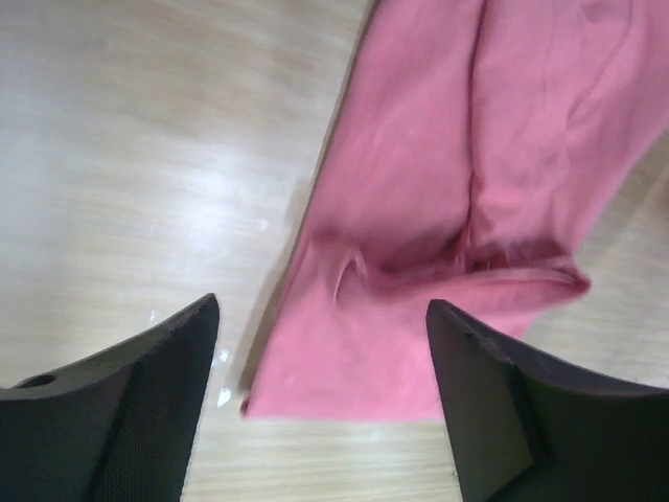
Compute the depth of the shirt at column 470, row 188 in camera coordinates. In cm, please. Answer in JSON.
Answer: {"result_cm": 29.8}
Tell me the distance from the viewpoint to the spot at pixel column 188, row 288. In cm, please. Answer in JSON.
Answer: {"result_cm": 27.3}
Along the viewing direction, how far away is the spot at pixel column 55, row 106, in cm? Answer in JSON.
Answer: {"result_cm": 20.1}
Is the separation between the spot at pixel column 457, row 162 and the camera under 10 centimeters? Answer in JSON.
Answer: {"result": false}
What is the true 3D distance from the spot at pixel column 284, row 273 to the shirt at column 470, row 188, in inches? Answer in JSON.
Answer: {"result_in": 5.8}
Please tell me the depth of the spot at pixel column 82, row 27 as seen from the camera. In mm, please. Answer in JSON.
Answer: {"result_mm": 188}
